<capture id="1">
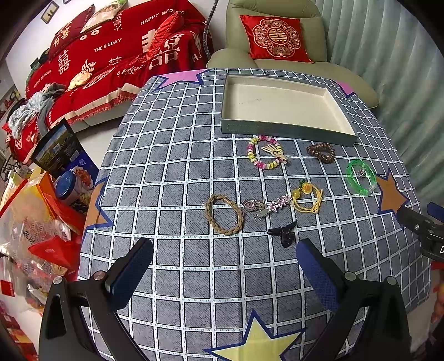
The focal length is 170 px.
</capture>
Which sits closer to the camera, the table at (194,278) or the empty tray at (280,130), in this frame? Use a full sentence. Of the two, the table at (194,278) and the empty tray at (280,130), the one nearest the camera is the table.
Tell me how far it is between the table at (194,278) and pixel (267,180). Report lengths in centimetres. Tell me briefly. Straight-line distance, the table at (194,278) to pixel (267,180): 17.7 centimetres.
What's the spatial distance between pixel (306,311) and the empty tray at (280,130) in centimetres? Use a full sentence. The vector from pixel (306,311) to the empty tray at (280,130) has a length of 29.8 centimetres.
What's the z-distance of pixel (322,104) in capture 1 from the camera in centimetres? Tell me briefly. The depth of pixel (322,104) in capture 1 is 36.6 centimetres.
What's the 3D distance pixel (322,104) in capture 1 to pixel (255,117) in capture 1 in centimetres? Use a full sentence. Taking depth into account, pixel (322,104) in capture 1 and pixel (255,117) in capture 1 are 22.2 centimetres apart.
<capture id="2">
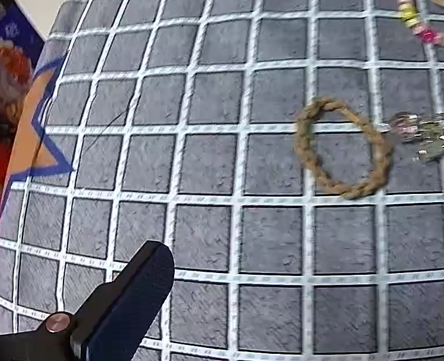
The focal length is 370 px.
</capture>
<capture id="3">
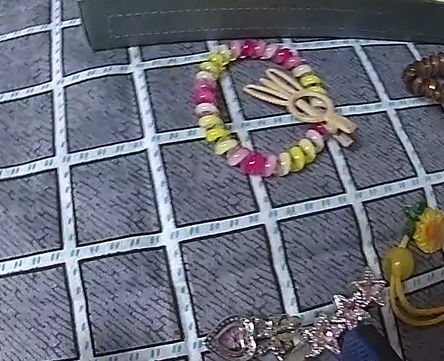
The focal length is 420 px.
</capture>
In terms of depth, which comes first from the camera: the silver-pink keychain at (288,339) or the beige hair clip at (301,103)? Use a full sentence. Measured from the camera, the closer of the silver-pink keychain at (288,339) and the beige hair clip at (301,103) is the silver-pink keychain.
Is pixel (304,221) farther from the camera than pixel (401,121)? No
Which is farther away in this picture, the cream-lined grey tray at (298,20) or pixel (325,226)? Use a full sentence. Of the cream-lined grey tray at (298,20) and pixel (325,226), the one sitting further away is the cream-lined grey tray at (298,20).
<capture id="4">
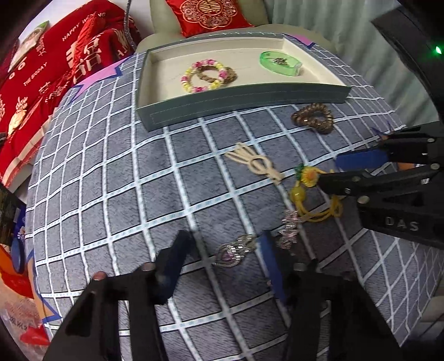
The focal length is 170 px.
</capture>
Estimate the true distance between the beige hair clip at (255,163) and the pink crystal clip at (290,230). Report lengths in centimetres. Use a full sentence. The Euclidean distance from the beige hair clip at (255,163) to the pink crystal clip at (290,230) measures 6.5 centimetres.
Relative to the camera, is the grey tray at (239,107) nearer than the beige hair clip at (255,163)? No
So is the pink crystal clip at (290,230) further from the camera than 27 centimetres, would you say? No
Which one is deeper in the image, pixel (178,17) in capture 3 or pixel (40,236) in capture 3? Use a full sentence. When pixel (40,236) in capture 3 and pixel (178,17) in capture 3 are compared by camera distance, the farther is pixel (178,17) in capture 3.
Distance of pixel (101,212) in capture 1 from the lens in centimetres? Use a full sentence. Measured from the camera, pixel (101,212) in capture 1 is 23.8 centimetres away.
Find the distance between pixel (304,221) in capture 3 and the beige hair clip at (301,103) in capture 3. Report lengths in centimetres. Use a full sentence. Pixel (304,221) in capture 3 and the beige hair clip at (301,103) in capture 3 sit about 5.4 centimetres from each other.
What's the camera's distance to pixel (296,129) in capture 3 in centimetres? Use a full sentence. Pixel (296,129) in capture 3 lies at roughly 18.7 centimetres from the camera.
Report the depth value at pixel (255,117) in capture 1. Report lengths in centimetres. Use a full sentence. Measured from the camera, pixel (255,117) in capture 1 is 32.7 centimetres away.
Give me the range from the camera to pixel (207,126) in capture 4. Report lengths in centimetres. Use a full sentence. The estimated depth of pixel (207,126) in capture 4 from the camera is 17.1 centimetres.
